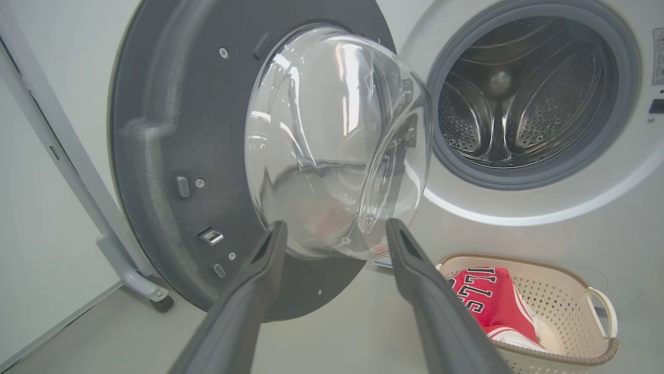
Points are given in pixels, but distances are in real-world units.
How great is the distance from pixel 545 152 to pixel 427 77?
27.9cm

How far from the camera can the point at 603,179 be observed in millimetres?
428

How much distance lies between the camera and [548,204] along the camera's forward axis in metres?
0.488

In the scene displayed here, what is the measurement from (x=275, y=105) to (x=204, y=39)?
0.238 feet

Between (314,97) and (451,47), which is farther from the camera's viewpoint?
(451,47)

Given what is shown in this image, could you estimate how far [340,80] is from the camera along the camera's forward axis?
0.256m

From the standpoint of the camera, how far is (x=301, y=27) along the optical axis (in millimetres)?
240

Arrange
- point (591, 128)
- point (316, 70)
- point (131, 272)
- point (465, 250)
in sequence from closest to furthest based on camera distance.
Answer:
point (316, 70) < point (591, 128) < point (465, 250) < point (131, 272)

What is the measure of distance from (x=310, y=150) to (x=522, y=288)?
1.964 ft

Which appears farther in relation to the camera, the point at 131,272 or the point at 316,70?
the point at 131,272

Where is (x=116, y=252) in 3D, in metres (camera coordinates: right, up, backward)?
(-0.692, -0.221, -0.794)

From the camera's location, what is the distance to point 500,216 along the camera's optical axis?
53.7 centimetres

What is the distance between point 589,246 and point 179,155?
691 mm

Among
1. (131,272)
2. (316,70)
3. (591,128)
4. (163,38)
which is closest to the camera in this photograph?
(163,38)

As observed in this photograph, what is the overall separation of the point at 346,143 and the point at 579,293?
561mm

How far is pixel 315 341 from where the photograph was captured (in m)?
0.581

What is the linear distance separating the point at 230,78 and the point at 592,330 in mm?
667

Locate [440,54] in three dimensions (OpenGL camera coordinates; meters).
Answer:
(0.195, 0.231, -0.449)

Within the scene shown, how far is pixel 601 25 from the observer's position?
33.9 cm

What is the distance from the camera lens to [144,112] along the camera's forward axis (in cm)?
16.4

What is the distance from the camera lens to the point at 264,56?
0.716ft

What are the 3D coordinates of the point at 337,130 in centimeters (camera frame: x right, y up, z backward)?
(0.6, 5.4, -26.2)
